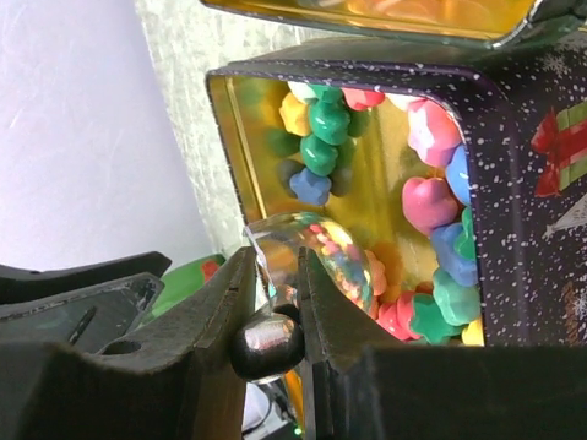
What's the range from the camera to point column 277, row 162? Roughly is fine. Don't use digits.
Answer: Ten inches
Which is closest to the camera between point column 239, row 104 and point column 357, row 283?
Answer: Point column 357, row 283
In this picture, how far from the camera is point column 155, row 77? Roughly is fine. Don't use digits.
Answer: Twenty-five inches
